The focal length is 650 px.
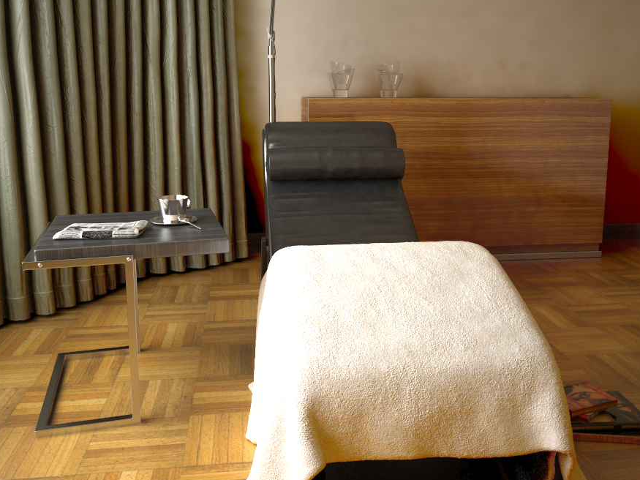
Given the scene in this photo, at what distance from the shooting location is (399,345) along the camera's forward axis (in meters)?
1.43

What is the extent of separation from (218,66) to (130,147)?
25.0 inches

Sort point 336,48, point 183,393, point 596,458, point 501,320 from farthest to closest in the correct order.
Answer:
point 336,48, point 183,393, point 596,458, point 501,320

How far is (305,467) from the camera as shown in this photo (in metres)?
1.30

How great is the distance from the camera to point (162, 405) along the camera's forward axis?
6.55ft

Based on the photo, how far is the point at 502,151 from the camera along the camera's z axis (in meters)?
3.45

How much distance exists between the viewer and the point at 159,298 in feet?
9.80

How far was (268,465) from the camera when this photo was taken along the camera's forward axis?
54.6 inches

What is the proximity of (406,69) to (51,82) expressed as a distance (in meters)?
1.99

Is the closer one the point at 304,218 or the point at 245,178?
the point at 304,218

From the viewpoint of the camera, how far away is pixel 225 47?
3.36 m

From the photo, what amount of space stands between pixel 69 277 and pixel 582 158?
8.83 feet

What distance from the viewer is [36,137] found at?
2569mm

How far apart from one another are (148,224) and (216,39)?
157cm

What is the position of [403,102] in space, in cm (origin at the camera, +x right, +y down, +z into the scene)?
(44, -72, 333)

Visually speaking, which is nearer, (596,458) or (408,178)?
(596,458)

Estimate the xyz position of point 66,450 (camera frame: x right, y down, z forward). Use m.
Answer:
(-0.67, 0.55, 1.76)

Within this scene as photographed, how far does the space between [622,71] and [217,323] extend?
2928 mm

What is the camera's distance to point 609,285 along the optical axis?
124 inches

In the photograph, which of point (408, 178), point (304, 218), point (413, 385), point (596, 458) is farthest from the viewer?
point (408, 178)

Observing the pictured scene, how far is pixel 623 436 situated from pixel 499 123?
6.62 ft

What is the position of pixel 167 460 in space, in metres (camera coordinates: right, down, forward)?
(-0.39, 0.56, 1.71)

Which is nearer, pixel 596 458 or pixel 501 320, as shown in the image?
pixel 501 320
